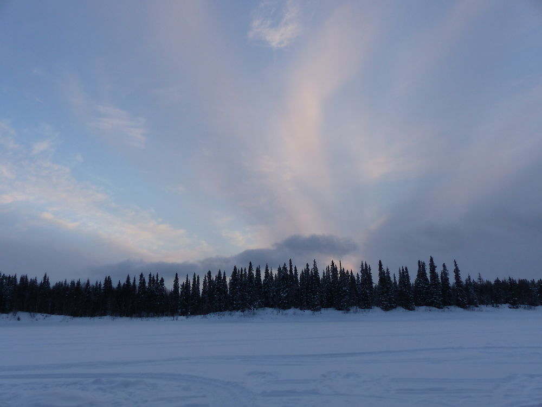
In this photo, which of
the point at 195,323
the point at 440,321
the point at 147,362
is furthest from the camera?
the point at 195,323

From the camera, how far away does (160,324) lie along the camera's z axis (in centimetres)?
5484

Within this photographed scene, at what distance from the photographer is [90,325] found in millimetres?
54375

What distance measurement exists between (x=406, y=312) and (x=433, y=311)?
315 inches

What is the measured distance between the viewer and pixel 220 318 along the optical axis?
233ft

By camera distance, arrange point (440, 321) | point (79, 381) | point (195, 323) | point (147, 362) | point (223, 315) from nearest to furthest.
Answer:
point (79, 381), point (147, 362), point (440, 321), point (195, 323), point (223, 315)

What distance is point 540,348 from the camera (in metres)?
17.9

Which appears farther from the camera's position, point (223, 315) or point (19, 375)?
point (223, 315)

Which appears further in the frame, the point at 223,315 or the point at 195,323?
the point at 223,315

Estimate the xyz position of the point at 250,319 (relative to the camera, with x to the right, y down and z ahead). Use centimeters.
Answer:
(-422, 2350, 6756)

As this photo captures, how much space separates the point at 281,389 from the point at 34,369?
35.3 ft

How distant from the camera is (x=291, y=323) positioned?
52.2 m

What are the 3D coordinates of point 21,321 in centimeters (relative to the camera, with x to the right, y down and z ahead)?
(-5216, 2469, 7000)

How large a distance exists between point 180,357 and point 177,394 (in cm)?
713

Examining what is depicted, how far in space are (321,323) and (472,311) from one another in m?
45.7

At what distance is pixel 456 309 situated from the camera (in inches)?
3078

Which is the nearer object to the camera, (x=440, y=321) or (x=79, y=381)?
(x=79, y=381)

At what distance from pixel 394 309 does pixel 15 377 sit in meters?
79.0

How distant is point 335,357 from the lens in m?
16.1

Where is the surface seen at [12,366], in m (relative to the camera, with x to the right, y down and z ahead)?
(-11.37, 7.17, 14.72)

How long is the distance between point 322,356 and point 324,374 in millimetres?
4023

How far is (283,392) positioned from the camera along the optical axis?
10344mm

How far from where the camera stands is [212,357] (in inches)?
657
